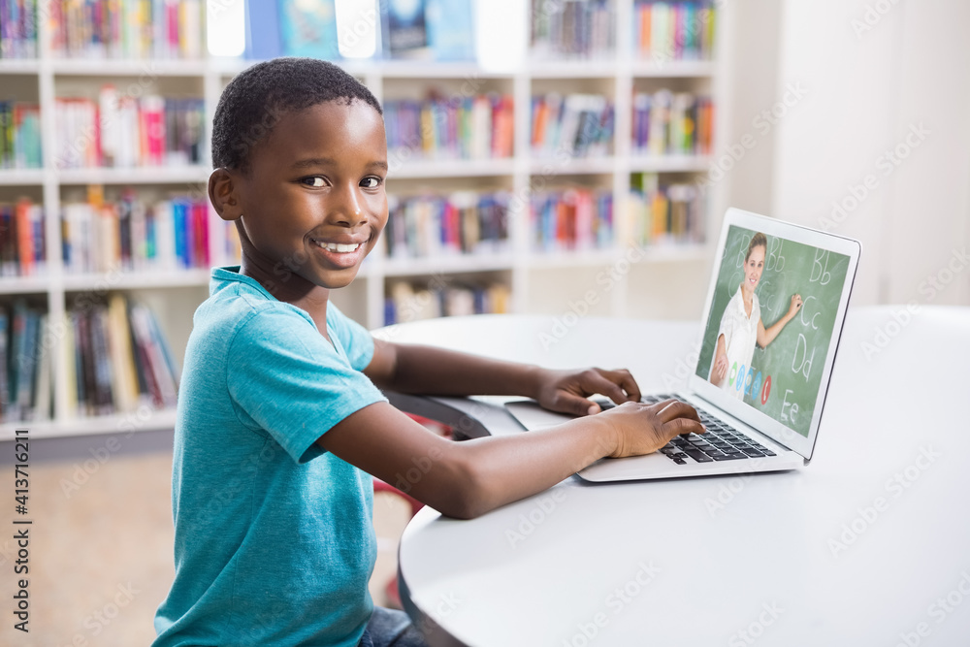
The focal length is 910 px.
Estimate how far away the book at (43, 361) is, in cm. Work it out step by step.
Endpoints: (47, 314), (42, 421)
Physical span ≈ 34.5 cm
Apparent span = sqrt((47 - 42)^2 + (421 - 314)^2) = 107 px
Depth = focal length * physical span / apparent span = 910 * 34.5 / 107 = 293.4 cm
